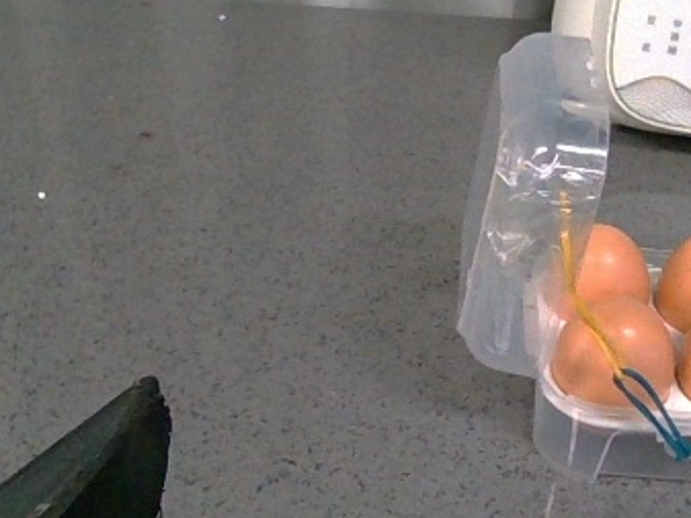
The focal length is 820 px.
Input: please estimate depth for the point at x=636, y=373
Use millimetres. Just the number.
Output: 251
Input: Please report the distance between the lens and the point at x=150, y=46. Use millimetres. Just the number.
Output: 676
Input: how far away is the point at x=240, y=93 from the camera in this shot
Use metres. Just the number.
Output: 0.592
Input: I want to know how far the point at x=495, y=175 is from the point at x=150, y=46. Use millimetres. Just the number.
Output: 504
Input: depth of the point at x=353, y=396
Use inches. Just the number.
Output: 13.0
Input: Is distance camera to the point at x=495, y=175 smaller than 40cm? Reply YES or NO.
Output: YES
